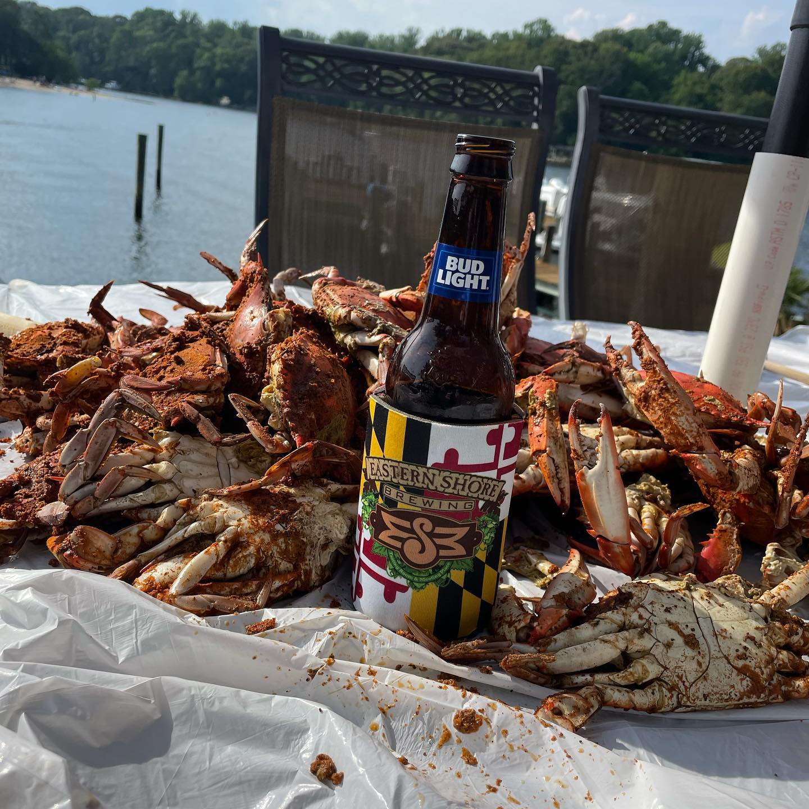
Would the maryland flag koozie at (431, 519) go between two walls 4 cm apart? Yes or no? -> no
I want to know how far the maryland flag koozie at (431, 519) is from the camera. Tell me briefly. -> Estimated at 57.4 cm.
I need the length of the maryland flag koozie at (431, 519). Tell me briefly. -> Maybe 11.0 cm.
